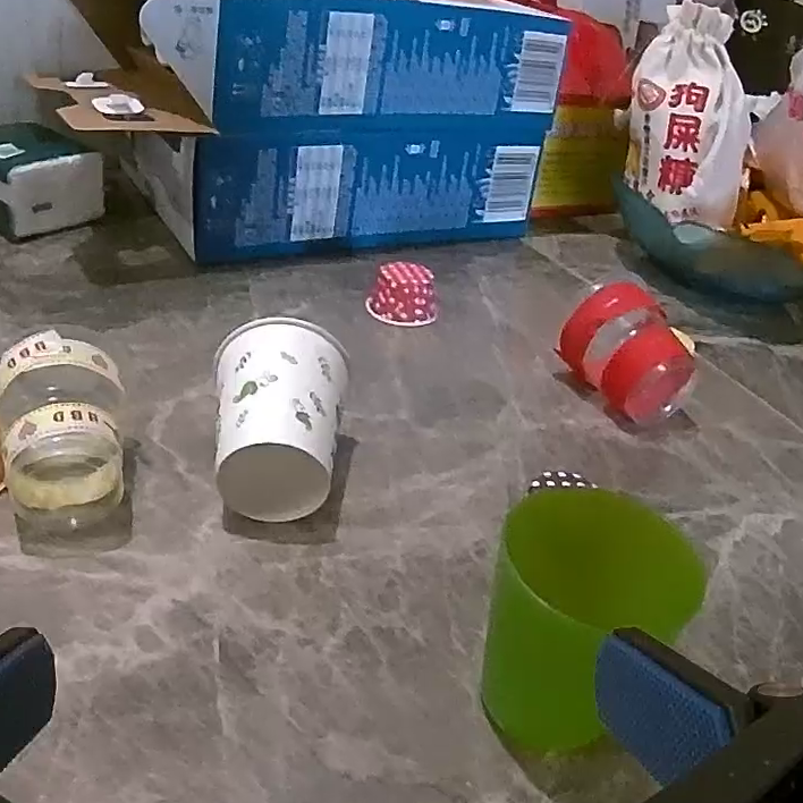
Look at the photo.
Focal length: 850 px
Query: Seen from the camera, which is farther off, the bowl at (733, 252) or the red jar at (625, 368)?
Result: The bowl.
Query: Measure the white patterned paper cup at (276, 422) for me, longest side. [millimeters]
Result: 98mm.
Query: gripper aperture needed for the white patterned paper cup at (276, 422), in millimeters?
Result: 56mm.
Query: From where this photo was taken, how far away is the white patterned paper cup at (276, 422), in millimeters?
Result: 363mm.
Query: How much distance separates the camera from the grey marble table at (324, 660), in millimeters?
Result: 326mm.
